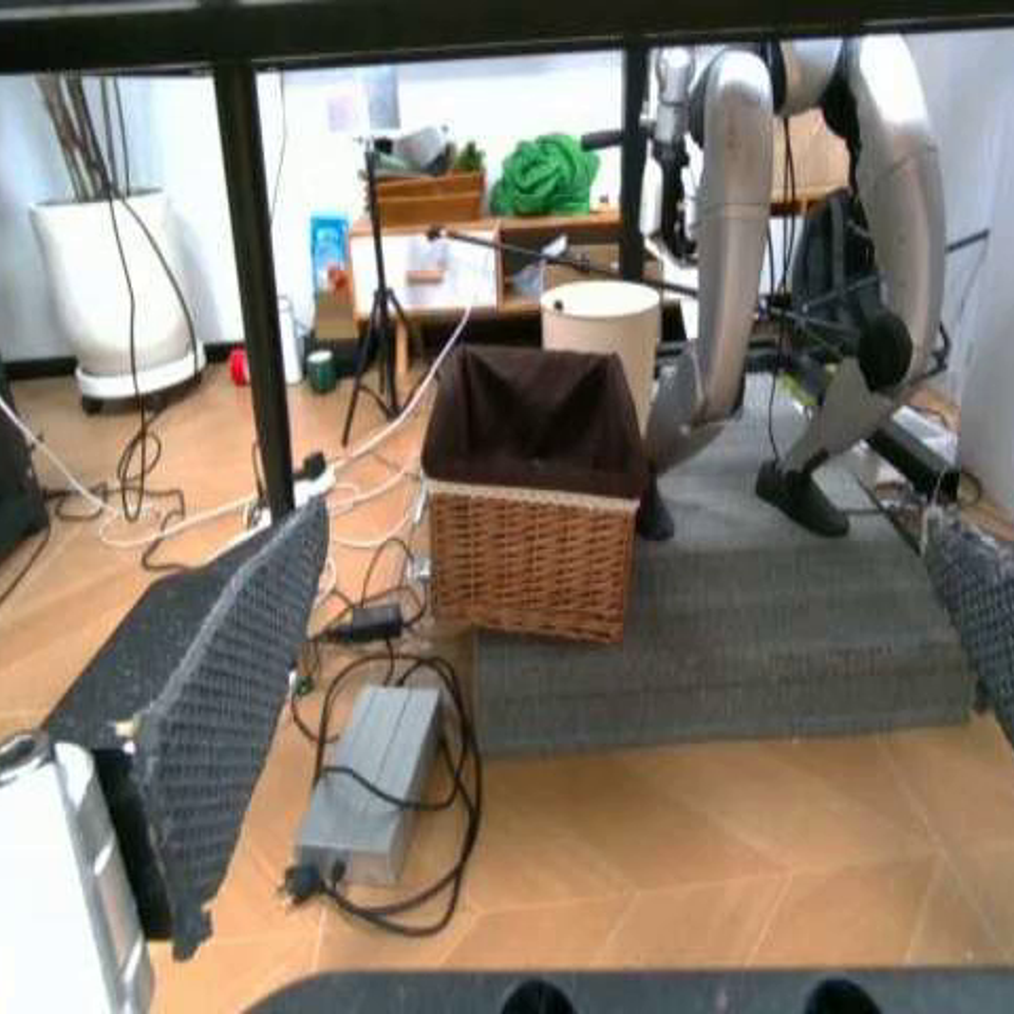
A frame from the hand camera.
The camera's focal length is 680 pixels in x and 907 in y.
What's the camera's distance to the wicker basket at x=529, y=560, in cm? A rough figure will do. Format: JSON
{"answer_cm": 99}

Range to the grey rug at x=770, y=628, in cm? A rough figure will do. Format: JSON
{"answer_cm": 105}

